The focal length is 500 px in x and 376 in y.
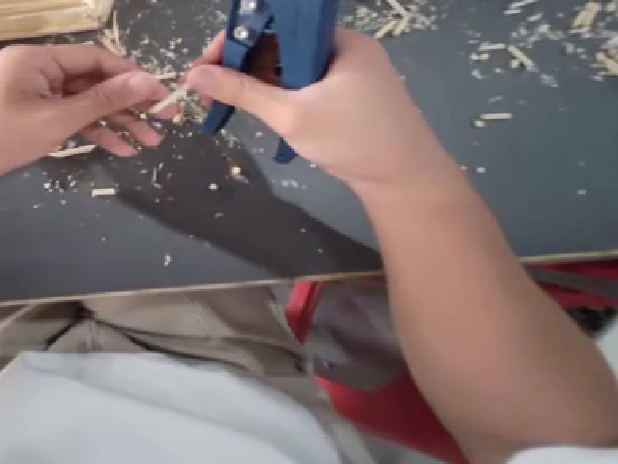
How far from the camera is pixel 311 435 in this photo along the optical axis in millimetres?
398

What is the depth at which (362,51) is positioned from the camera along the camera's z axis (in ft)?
0.785

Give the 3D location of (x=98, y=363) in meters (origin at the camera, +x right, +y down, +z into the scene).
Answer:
(-0.137, 0.119, 0.341)

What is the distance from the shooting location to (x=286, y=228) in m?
0.349

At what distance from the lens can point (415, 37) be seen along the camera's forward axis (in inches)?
16.43

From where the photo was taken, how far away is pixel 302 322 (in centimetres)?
95.0

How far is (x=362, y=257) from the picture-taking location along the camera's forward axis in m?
0.368

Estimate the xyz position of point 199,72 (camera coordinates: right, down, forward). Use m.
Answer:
(-0.048, -0.104, 0.239)

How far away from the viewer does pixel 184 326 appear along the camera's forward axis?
0.391 m

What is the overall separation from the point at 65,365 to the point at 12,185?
163 mm

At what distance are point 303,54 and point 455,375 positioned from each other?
24.4 cm

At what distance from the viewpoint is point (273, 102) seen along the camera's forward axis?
23.8 cm

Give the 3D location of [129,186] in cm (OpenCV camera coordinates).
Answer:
(-10.8, -3.5, 30.9)

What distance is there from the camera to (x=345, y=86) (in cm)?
23.6
